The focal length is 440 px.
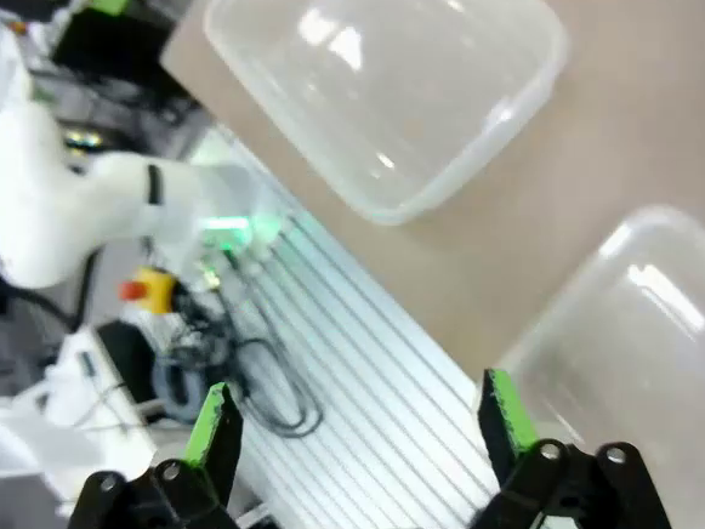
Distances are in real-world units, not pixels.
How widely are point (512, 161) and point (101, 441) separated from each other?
2.766 feet

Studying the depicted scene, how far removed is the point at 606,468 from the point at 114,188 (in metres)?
0.549

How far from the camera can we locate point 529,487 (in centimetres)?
8.1

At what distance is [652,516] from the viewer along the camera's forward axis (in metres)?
0.065

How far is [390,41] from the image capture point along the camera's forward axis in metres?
0.412

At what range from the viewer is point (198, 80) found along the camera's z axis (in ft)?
1.811

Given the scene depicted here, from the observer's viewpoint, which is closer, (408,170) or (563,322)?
(563,322)

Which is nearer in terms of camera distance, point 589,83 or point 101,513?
point 101,513

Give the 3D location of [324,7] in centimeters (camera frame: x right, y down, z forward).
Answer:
(-3.1, -29.8, 45.0)

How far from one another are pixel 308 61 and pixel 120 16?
4.076ft

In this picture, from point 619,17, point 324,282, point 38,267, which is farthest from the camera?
point 324,282

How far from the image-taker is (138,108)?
1913mm

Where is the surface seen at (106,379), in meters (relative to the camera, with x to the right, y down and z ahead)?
(-0.464, 0.212, 0.720)

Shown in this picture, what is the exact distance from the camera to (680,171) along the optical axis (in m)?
0.285

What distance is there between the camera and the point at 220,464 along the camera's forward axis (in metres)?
0.111

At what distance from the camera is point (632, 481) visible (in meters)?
0.076

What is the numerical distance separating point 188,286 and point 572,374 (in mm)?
612

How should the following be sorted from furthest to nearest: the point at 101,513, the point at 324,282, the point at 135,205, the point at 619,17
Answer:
the point at 324,282
the point at 135,205
the point at 619,17
the point at 101,513

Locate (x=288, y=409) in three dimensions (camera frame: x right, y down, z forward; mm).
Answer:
(-99, 223, 650)

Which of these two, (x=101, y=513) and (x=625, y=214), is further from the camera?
(x=625, y=214)

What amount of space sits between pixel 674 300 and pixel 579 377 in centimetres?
10.5

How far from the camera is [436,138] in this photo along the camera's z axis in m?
0.391

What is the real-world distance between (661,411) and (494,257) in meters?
0.204
